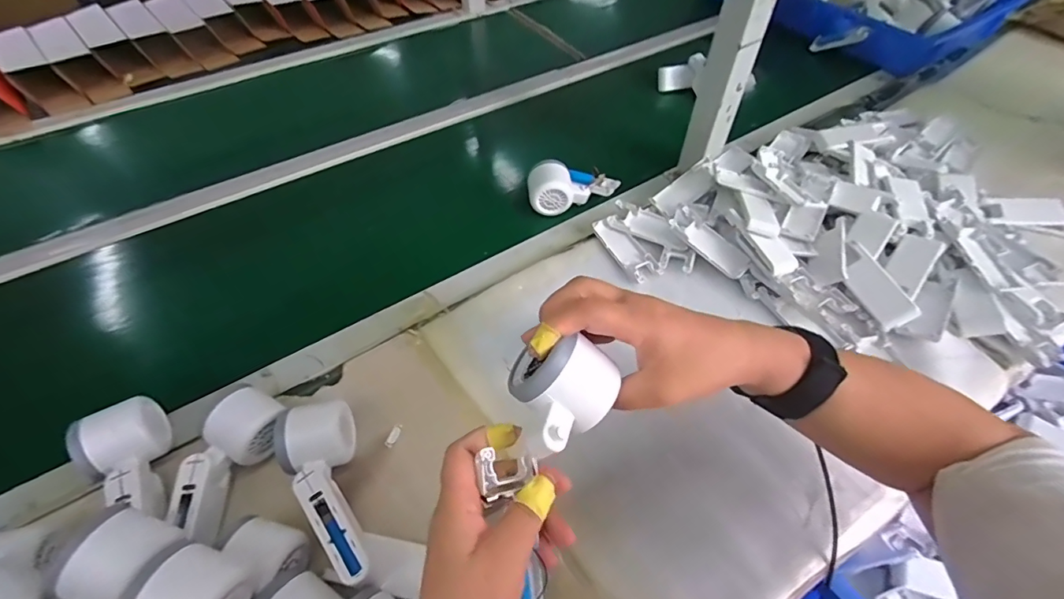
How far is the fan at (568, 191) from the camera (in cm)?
65.9
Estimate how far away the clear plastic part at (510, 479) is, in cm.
28.1
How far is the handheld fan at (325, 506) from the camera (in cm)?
39.9
